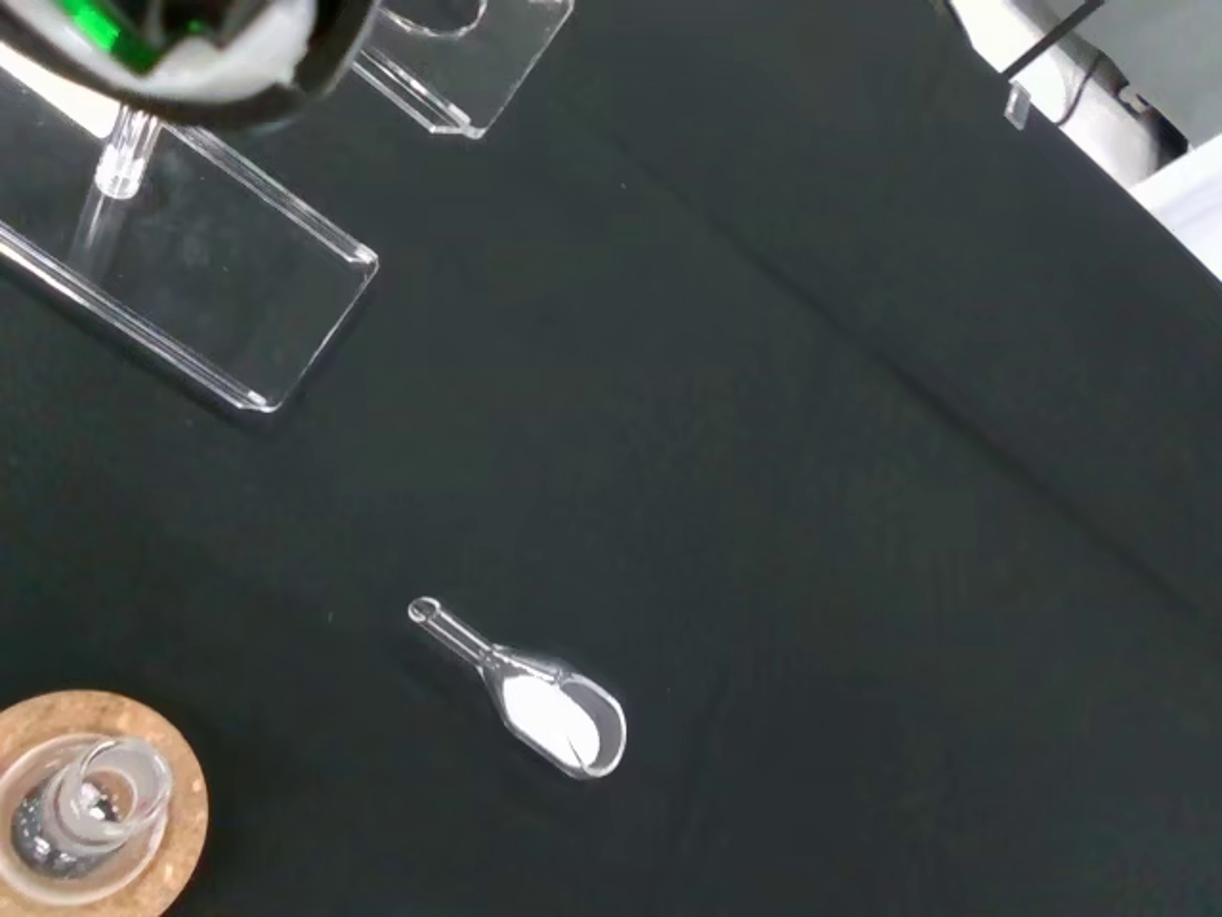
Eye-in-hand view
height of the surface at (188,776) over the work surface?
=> approximately 0.03 metres
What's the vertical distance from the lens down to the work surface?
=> approximately 0.43 metres
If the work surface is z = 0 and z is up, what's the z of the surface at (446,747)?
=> approximately 0.00 metres
